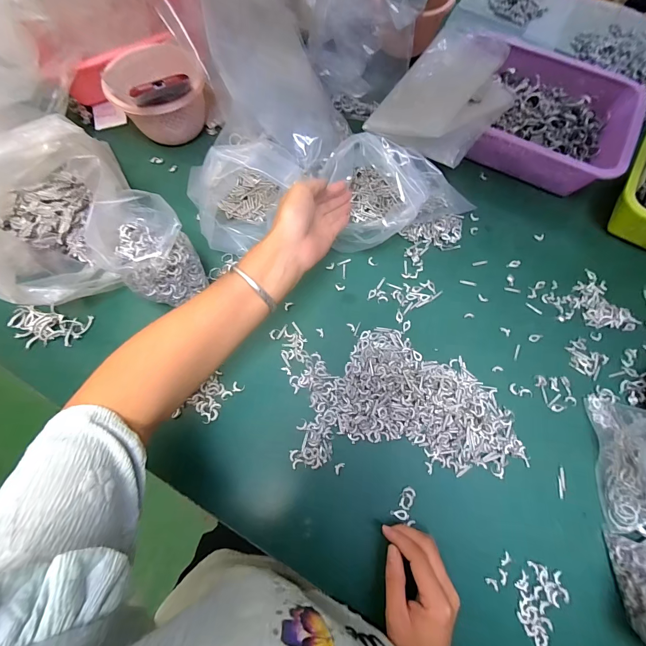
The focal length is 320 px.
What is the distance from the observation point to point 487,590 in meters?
0.334

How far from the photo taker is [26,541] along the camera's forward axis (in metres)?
0.166

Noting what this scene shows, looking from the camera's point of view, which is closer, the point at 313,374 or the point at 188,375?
the point at 188,375

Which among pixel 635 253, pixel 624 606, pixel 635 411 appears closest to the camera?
pixel 624 606

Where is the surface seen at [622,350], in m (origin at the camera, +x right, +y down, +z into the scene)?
(0.405, 0.037, 0.434)

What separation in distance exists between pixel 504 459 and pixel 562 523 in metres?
0.083

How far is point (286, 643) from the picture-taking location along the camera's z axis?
190 mm

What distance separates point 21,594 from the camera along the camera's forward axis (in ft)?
0.463

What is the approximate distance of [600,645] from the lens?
12.41 inches

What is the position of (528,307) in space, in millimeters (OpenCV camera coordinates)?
(293, -22, 456)

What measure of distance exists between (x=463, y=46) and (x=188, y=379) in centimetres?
61.1

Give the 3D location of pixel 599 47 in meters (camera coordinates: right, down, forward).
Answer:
(0.558, -0.557, 0.647)

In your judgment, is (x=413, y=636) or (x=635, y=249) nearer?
(x=413, y=636)

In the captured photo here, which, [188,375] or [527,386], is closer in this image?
[188,375]

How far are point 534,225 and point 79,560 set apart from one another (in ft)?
2.082

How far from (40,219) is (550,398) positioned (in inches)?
28.85

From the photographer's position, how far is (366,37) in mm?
591

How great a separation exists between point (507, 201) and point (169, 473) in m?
0.631

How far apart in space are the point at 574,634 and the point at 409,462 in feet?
0.700

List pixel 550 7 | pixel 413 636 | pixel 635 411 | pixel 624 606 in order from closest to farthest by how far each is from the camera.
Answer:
pixel 413 636, pixel 624 606, pixel 635 411, pixel 550 7

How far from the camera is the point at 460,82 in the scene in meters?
0.468

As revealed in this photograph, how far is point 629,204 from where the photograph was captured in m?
0.445

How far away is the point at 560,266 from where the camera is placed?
0.474 meters
